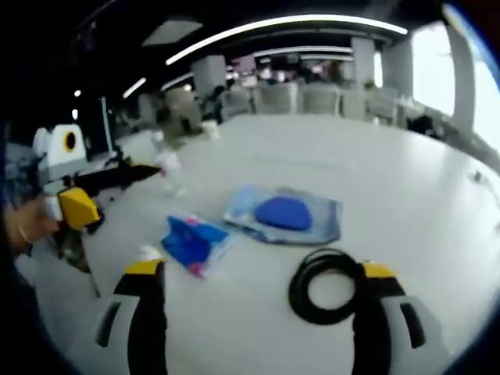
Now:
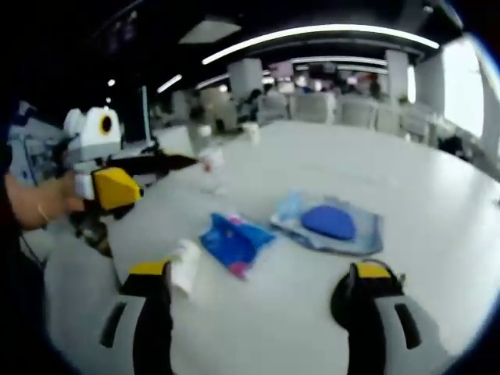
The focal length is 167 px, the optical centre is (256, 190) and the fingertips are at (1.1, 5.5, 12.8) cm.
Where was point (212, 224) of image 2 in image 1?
[170, 228]
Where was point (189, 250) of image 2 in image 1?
[150, 255]
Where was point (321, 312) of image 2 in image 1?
[280, 306]
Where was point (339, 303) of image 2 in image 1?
[295, 295]
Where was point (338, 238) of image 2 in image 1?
[293, 229]
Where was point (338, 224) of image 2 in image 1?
[293, 215]
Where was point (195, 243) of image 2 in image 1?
[156, 248]
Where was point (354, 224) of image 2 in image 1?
[310, 213]
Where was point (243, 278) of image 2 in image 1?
[202, 277]
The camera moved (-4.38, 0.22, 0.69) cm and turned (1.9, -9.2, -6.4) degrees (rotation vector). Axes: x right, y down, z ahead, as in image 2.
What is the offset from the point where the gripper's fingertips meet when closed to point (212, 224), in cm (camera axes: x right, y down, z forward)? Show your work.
In image 1: (170, 228)
Lens distortion: too large to triangulate
Depth: about 30.9 cm
Right of the camera: about -8.6 cm
Down from the camera: about 6.6 cm
Offset = (right, down, depth) - fingertips = (-8.6, 6.6, 30.9) - (1.1, 5.5, 12.8) = (-9.7, 1.1, 18.1) cm
Between the fingers? no
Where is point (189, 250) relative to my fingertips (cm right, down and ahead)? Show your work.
In image 1: (150, 255)
Lens distortion: too large to triangulate
Depth: about 23.7 cm
Right of the camera: about -10.7 cm
Down from the camera: about 9.5 cm
Offset = (right, down, depth) - fingertips = (-10.7, 9.5, 23.7) - (1.1, 5.5, 12.8) = (-11.8, 4.0, 10.9) cm
Between the fingers? no
